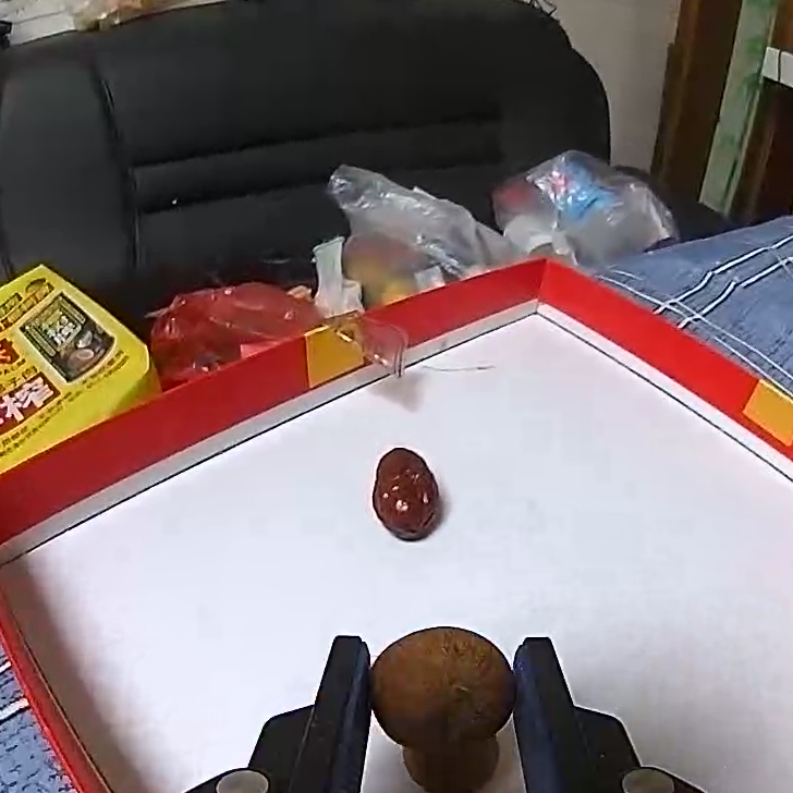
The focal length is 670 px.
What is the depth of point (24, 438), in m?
0.537
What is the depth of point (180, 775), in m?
0.139
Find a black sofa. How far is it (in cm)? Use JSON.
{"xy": [44, 174], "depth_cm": 74.5}
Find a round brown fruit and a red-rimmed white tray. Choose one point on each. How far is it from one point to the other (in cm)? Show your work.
Round brown fruit: at (441, 683), depth ≈ 11.0 cm
Red-rimmed white tray: at (163, 441), depth ≈ 19.4 cm
Offset across the image ≈ 9.6 cm
Depth offset = 19.4 - 11.0 = 8.4 cm
Straight-line distance = √(offset across the image² + depth offset²) = √(9.6² + 8.4²) = 12.8 cm
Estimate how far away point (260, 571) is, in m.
0.183
